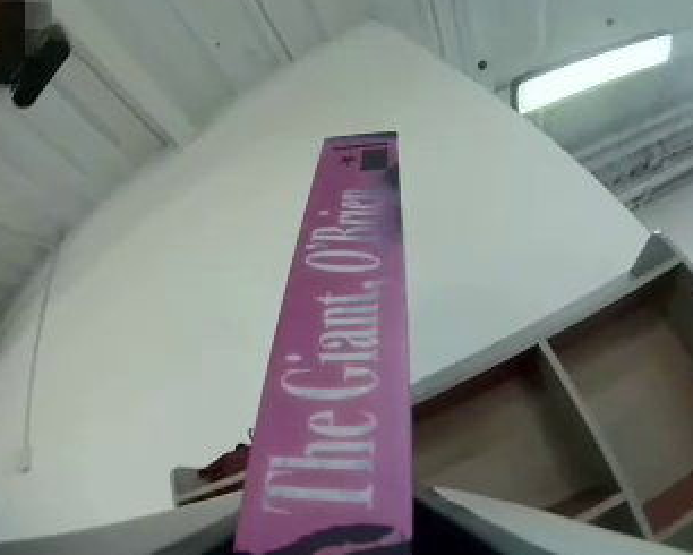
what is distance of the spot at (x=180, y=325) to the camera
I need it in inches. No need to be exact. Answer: 33
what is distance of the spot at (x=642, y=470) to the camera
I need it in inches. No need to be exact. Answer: 14
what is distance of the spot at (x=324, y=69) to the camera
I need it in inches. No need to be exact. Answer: 50
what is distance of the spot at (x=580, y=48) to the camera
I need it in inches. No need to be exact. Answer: 67
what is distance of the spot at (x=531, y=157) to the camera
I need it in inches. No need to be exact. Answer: 28
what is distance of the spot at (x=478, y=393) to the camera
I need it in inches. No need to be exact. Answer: 19
